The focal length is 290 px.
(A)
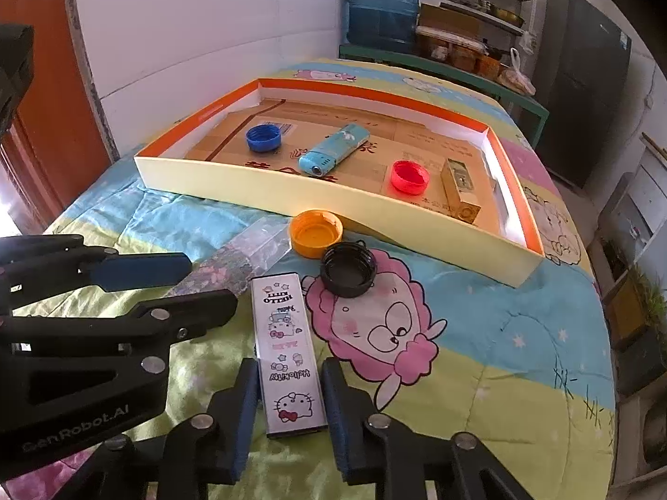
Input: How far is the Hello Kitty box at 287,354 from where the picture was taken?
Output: 0.122 metres.
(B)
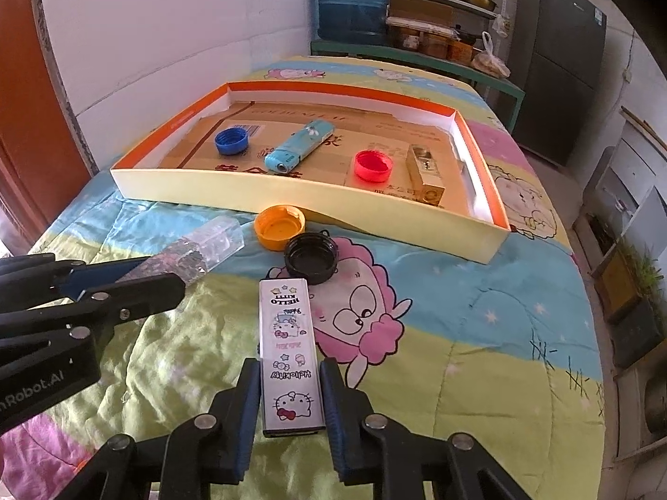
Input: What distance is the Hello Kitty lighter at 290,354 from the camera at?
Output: 0.123 metres.
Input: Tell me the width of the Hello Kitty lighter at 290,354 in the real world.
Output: 0.025 metres.
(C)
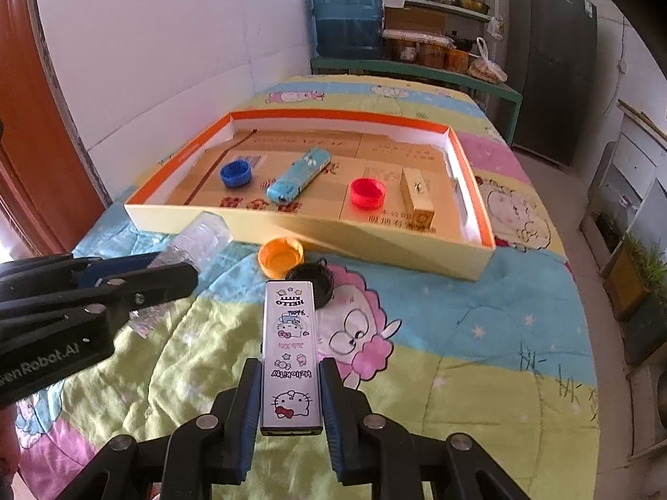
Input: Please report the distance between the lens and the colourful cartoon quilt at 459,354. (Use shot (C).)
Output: 0.149 metres.
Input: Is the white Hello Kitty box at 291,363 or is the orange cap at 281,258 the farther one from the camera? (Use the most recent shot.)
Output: The orange cap.
